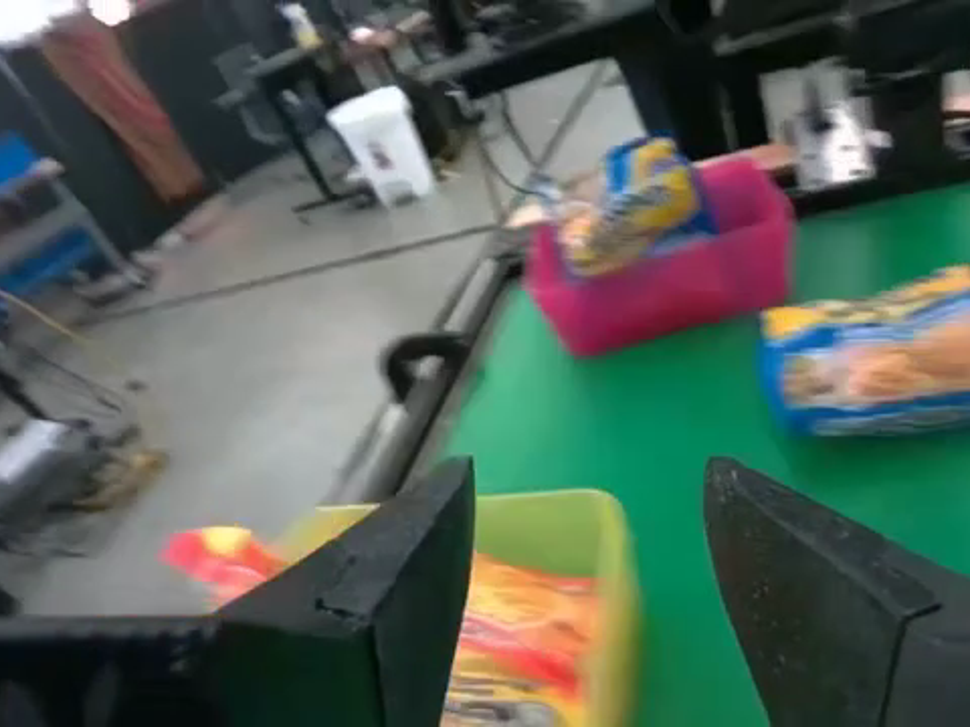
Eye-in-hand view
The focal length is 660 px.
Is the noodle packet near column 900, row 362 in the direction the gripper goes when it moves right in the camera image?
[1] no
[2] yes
2
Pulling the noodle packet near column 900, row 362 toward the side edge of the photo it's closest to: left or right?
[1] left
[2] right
2
